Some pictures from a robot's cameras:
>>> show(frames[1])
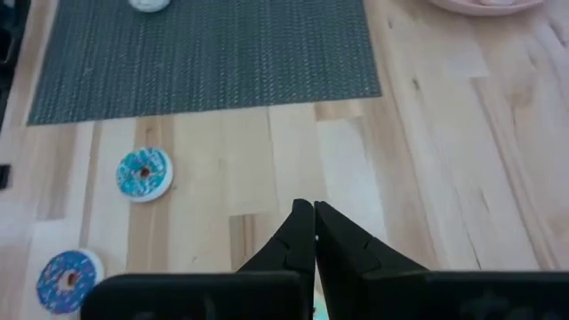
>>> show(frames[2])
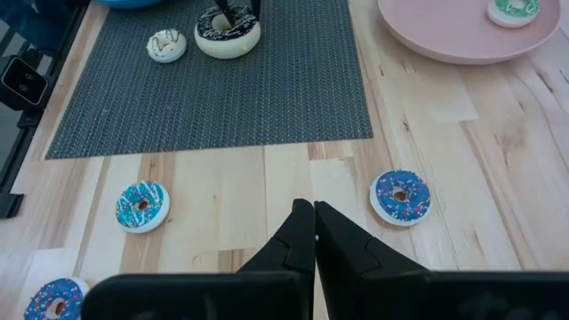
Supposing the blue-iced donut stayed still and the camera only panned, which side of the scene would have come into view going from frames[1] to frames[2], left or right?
Left
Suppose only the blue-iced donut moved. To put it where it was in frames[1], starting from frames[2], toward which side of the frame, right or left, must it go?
Left
